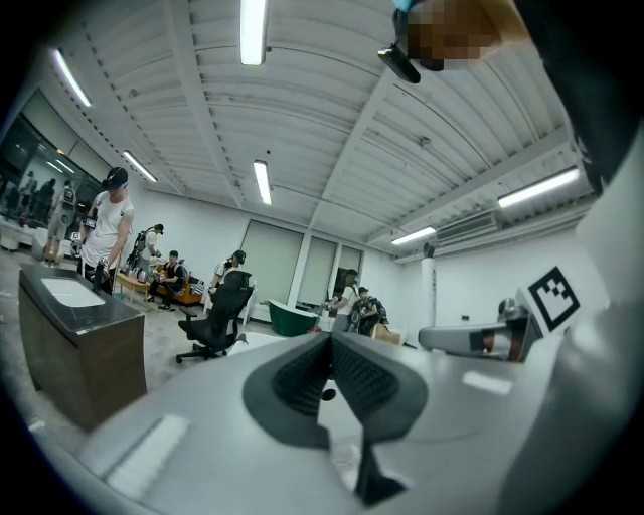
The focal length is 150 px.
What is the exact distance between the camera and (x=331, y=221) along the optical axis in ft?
12.209

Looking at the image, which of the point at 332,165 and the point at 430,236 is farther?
the point at 430,236

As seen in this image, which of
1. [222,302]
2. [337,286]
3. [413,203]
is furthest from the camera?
[337,286]

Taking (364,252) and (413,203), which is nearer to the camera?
(413,203)

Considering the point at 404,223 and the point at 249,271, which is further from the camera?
the point at 249,271

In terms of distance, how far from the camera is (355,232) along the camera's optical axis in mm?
4073

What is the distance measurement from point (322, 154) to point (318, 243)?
2554mm

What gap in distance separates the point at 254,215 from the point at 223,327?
3194 mm

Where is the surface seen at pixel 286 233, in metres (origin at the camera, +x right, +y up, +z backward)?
(-1.020, 0.646, -3.929)

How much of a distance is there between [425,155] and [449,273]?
9.197ft

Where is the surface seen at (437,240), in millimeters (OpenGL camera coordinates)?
(2432, 374, -2840)

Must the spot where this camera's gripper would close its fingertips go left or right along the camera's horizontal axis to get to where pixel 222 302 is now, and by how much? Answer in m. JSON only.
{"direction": "left", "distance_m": 0.926}

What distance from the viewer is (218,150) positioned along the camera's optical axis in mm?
1704

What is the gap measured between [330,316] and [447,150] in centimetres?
398.5

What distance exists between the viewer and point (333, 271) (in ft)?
13.330

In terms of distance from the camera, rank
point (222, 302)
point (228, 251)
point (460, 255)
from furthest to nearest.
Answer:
1. point (228, 251)
2. point (460, 255)
3. point (222, 302)

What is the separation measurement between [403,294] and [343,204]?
3199 mm

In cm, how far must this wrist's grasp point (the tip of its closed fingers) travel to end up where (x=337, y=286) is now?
405.3

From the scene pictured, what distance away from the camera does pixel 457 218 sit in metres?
2.242

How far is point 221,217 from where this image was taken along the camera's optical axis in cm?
344.2

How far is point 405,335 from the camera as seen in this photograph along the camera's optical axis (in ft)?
11.404

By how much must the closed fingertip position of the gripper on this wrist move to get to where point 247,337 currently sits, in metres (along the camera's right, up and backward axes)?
(-0.712, -0.668, -1.088)

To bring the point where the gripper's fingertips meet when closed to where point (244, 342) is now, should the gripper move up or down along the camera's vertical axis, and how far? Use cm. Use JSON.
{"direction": "down", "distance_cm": 65.4}

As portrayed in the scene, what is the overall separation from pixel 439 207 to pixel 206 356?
3.606 m

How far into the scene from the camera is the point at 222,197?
330.7 centimetres

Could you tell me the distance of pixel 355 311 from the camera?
191.8 cm

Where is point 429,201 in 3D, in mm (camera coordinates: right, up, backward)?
(1752, 950, -2171)
